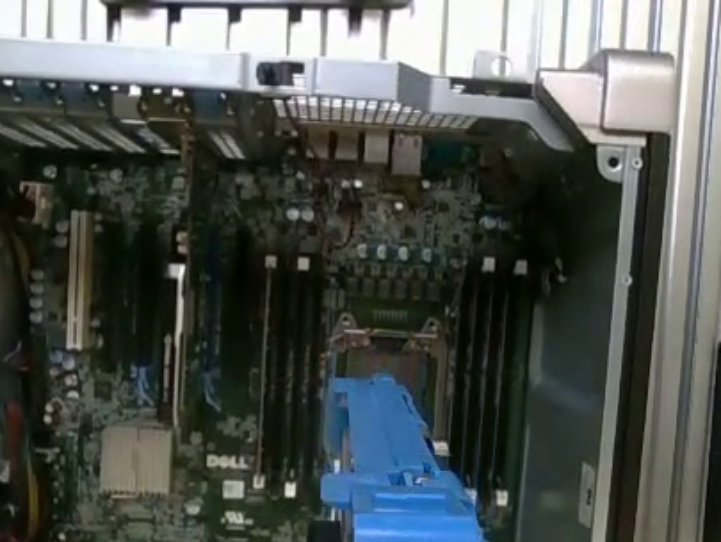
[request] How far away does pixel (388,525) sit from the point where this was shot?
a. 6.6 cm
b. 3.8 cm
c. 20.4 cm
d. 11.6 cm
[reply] d
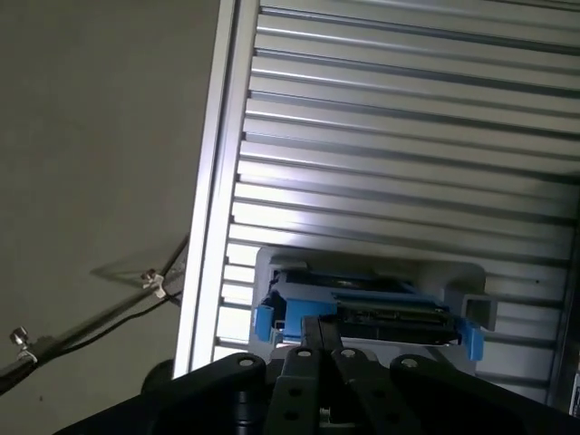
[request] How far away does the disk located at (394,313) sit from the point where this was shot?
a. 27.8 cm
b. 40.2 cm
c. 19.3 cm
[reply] c
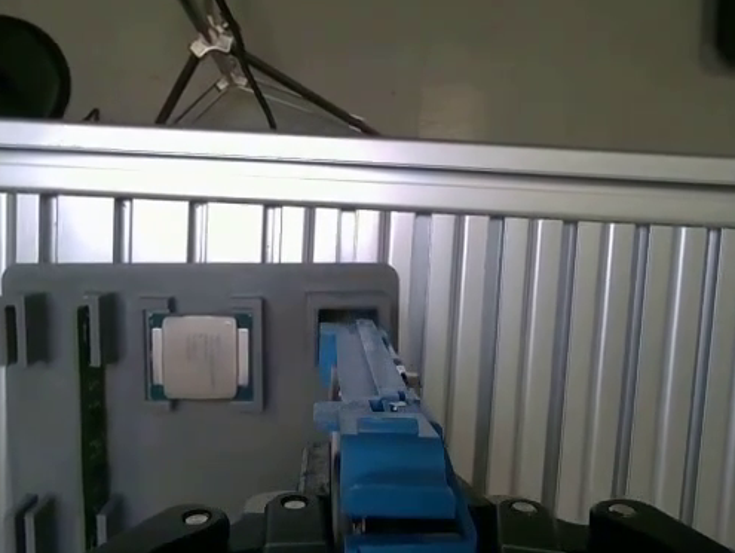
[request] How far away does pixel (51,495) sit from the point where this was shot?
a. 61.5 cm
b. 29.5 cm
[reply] b
